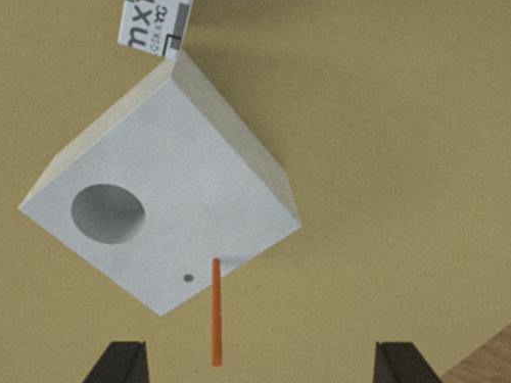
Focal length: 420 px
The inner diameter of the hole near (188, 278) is 0.6 cm.
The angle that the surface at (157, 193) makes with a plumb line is 90 degrees.
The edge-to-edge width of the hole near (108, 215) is 3.4 cm.
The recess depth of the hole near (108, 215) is 2.9 cm.
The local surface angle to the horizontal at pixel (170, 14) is 0 degrees.
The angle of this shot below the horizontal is 59 degrees.
